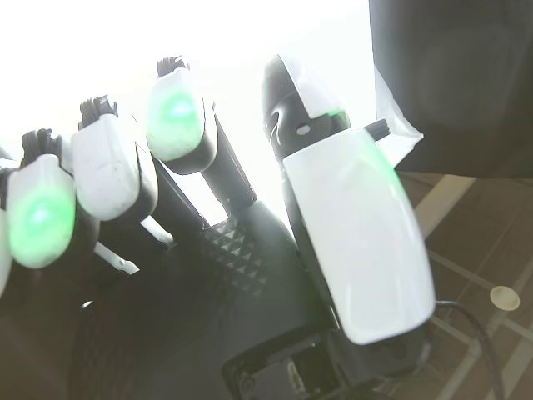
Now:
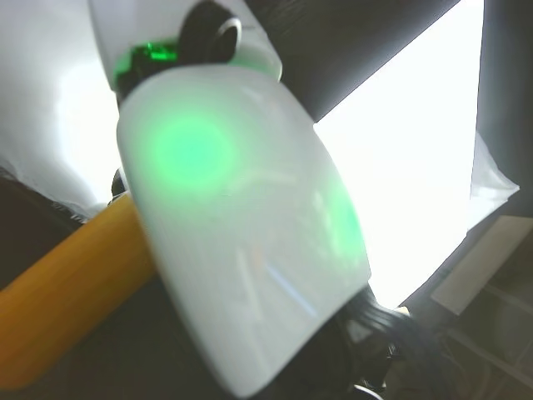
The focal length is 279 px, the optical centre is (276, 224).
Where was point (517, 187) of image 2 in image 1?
[421, 135]
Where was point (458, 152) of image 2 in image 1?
[359, 91]
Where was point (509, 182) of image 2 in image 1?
[414, 130]
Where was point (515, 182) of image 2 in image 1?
[419, 131]
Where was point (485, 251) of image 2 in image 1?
[420, 217]
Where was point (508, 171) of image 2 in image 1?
[413, 119]
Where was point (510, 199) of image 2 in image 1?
[417, 147]
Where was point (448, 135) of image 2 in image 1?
[346, 71]
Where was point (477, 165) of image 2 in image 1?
[383, 110]
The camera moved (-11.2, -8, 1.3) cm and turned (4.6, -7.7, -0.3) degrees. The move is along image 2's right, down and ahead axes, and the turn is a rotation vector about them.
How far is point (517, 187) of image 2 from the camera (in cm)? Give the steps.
Same point in image 1: (421, 135)
Lens distortion: too large to triangulate
Depth: about 63.5 cm
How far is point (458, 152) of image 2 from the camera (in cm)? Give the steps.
Same point in image 1: (359, 91)
Lens distortion: too large to triangulate
Depth: about 51.5 cm
